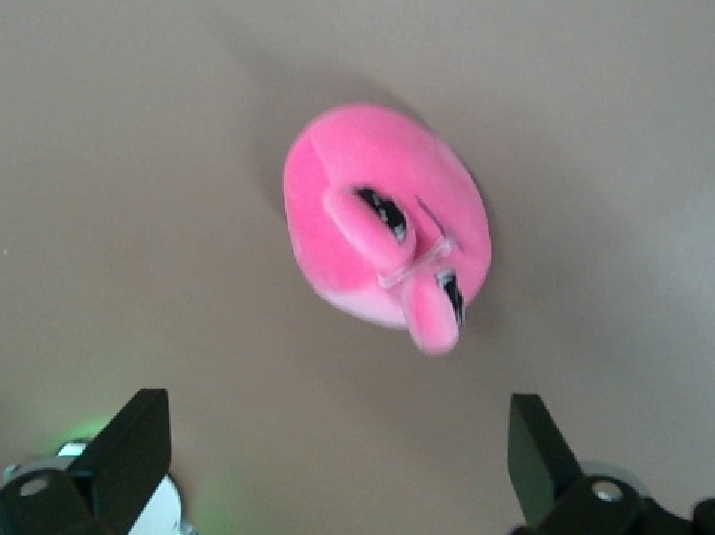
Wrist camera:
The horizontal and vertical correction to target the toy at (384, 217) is 1.5 cm to the right and 4.3 cm up.
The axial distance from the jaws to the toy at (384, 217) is 18.0 cm.
